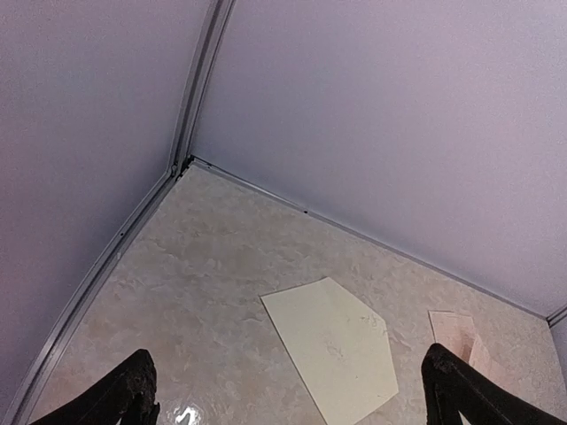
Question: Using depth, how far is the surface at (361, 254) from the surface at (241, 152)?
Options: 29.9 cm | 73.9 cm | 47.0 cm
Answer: 29.9 cm

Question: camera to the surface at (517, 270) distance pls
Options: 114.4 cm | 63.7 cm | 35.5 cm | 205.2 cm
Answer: 63.7 cm

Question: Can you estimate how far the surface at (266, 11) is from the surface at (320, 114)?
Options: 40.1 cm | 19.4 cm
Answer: 19.4 cm

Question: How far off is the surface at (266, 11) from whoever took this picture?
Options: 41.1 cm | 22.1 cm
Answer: 41.1 cm

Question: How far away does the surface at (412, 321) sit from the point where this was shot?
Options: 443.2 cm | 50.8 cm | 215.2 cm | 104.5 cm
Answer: 50.8 cm

